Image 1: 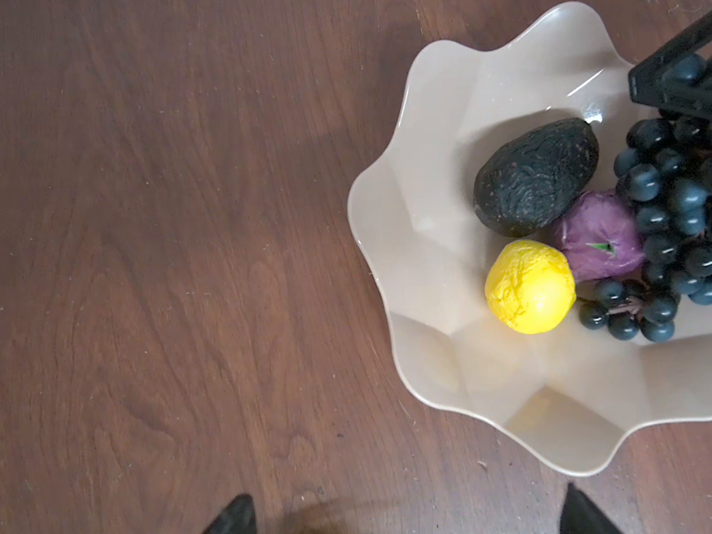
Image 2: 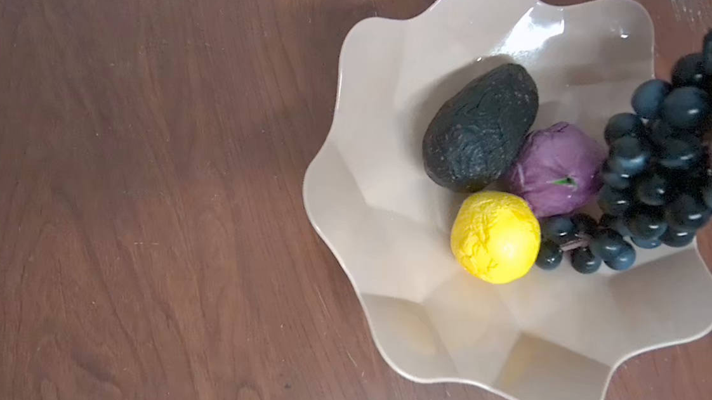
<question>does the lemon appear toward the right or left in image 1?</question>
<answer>right</answer>
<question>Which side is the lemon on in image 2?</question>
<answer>right</answer>
